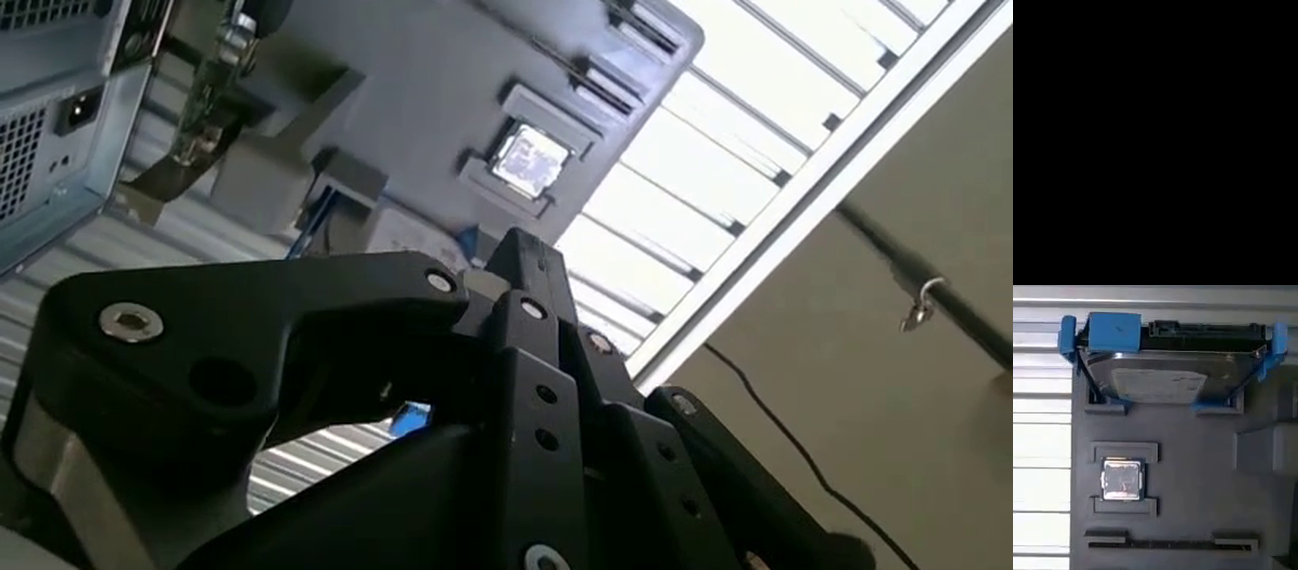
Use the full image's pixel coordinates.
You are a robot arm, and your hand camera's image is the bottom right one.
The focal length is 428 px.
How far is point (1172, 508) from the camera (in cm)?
36.9
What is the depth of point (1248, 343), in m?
0.22
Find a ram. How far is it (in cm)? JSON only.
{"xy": [1178, 544], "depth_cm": 36.8}
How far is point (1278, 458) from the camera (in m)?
0.23
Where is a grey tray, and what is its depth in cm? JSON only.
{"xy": [1200, 470], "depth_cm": 36.8}
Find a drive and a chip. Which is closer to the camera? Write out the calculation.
Drive: pixel (1168, 374), depth ≈ 25.5 cm
Chip: pixel (1122, 480), depth ≈ 35.7 cm
Depths: 25.5 < 35.7
Answer: drive
